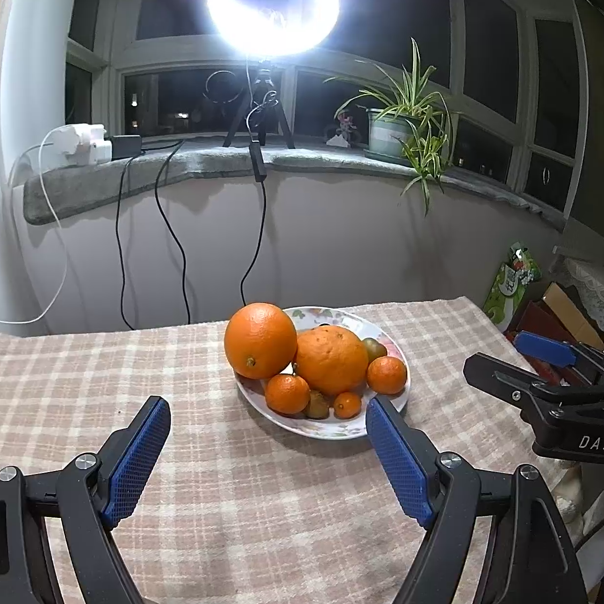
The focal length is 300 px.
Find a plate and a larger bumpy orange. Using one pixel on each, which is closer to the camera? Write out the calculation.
Plate: pixel (308, 317), depth ≈ 35.6 cm
Larger bumpy orange: pixel (332, 359), depth ≈ 25.4 cm
Comparison: 25.4 < 35.6
Closer: larger bumpy orange
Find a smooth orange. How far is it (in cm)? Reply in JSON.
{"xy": [386, 375], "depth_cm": 24.9}
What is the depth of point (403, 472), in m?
0.077
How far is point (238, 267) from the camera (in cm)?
54.9
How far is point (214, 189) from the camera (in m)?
0.453
